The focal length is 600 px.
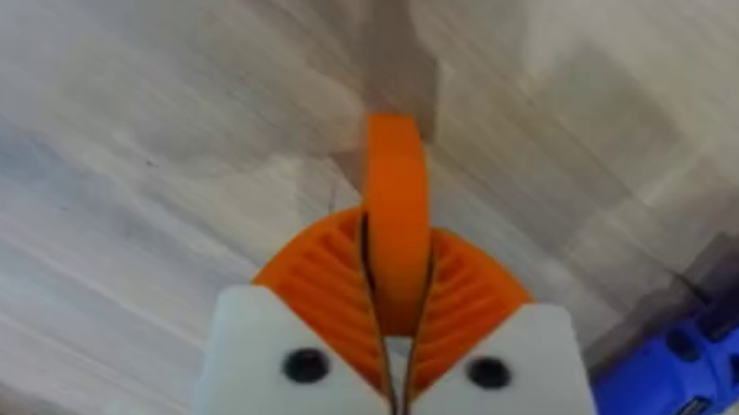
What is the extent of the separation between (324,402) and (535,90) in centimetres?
16.2

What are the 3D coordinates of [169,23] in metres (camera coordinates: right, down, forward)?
(-0.073, -0.068, 0.222)

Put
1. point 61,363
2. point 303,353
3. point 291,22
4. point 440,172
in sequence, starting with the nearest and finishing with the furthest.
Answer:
1. point 303,353
2. point 291,22
3. point 440,172
4. point 61,363

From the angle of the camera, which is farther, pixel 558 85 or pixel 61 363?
pixel 61 363

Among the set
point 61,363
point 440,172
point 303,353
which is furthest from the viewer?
point 61,363

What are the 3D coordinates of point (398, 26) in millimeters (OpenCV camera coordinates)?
(11, -68, 226)

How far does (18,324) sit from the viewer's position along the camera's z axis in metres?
0.278

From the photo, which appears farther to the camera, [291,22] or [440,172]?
[440,172]

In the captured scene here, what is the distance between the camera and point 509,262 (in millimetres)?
275

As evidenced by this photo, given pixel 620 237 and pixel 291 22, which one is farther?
pixel 620 237

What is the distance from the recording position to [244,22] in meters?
0.223

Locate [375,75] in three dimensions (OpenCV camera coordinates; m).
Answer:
(0.002, -0.051, 0.234)

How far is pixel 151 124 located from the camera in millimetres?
239

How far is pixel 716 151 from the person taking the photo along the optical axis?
0.837 ft

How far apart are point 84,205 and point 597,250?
0.744 ft

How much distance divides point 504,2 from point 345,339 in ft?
0.468

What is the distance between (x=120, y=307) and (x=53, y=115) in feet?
0.303

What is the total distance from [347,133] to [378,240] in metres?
0.070

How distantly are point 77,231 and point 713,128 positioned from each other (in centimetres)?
27.4

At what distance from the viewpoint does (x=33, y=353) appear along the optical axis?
0.286 m

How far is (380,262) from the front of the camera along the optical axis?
0.188 metres

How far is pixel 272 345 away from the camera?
146 mm

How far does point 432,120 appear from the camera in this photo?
24.3 cm
